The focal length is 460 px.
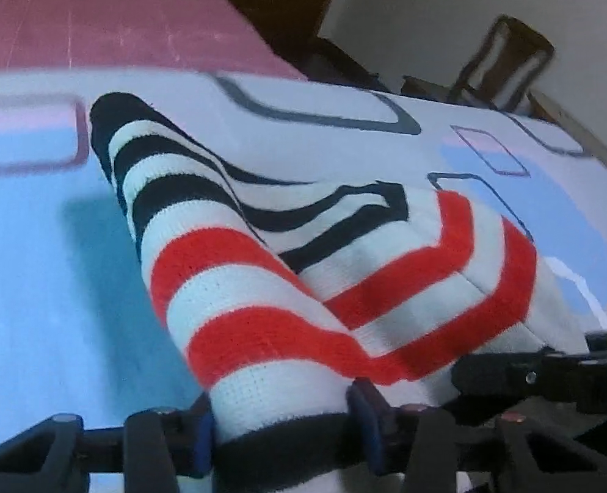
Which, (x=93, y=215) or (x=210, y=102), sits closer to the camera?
(x=93, y=215)

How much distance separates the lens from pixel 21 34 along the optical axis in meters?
0.93

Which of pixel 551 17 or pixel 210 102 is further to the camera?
pixel 551 17

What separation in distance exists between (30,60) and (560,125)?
1798 millimetres

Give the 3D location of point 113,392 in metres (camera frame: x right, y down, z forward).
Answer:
(-0.081, 0.062, 0.175)

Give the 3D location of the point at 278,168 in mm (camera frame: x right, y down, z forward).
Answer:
(-19, -60, 348)

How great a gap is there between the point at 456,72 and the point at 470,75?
131 mm

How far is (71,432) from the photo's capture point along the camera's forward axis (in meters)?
0.08

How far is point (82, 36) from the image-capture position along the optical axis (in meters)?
0.99

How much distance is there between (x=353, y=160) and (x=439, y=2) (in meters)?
2.50

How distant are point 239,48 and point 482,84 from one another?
4.880 feet

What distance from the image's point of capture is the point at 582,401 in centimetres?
13.7

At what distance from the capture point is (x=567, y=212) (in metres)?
0.53

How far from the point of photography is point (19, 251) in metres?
0.21

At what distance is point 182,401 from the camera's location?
0.607 ft

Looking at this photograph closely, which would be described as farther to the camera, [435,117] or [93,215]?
[435,117]

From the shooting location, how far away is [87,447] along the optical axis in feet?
0.27

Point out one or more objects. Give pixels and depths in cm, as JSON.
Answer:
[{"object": "pink cover", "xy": [59, 32], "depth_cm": 97.6}, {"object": "wooden chair", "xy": [504, 57], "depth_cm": 203.1}]
